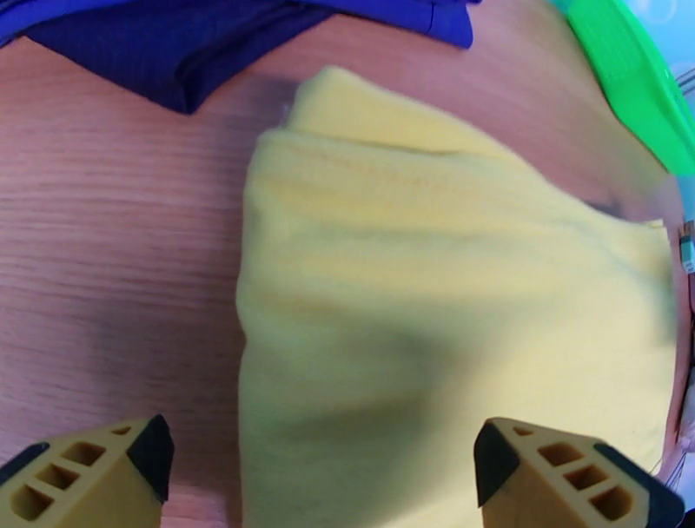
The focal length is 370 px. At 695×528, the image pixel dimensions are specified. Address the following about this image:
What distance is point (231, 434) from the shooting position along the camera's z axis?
117mm

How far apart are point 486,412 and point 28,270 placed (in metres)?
0.184

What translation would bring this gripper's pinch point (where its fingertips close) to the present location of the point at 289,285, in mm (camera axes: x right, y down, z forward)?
(-14, -43, 26)

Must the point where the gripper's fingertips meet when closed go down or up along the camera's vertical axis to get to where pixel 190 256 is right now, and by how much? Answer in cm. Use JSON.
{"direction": "up", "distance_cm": 5.2}

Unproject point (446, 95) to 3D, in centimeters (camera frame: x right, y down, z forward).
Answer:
(6.8, -9.7, 18.1)

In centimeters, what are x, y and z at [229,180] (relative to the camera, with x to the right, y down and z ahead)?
(-3.7, -3.3, 13.4)

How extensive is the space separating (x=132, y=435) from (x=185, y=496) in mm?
51

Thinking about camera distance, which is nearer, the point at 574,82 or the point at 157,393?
the point at 157,393

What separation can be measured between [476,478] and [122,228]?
0.480 ft

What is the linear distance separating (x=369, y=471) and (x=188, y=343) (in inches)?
3.02

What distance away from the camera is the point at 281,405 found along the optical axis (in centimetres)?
11.1

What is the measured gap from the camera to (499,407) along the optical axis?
0.407 ft

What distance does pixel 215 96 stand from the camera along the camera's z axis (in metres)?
0.139

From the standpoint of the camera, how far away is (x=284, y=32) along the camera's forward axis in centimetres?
14.7

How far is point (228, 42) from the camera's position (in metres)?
0.126

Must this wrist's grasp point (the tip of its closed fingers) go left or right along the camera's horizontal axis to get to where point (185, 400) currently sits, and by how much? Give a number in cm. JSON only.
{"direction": "left", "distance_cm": 5.1}

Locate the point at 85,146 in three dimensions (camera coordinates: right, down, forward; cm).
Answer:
(-9.8, -4.9, 11.7)

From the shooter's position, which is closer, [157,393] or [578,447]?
[578,447]

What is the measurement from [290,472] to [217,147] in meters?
0.123

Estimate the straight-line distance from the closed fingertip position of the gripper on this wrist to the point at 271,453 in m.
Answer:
0.030

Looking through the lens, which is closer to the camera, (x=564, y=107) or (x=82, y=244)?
(x=82, y=244)

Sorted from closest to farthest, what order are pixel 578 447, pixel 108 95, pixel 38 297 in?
pixel 578 447 < pixel 38 297 < pixel 108 95

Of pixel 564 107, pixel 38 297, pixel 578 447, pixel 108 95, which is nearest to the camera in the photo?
pixel 578 447

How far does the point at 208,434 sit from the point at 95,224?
0.087 m

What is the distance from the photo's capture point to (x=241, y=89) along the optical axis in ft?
0.468

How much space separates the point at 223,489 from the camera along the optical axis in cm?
11.1

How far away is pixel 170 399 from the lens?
11.3 centimetres
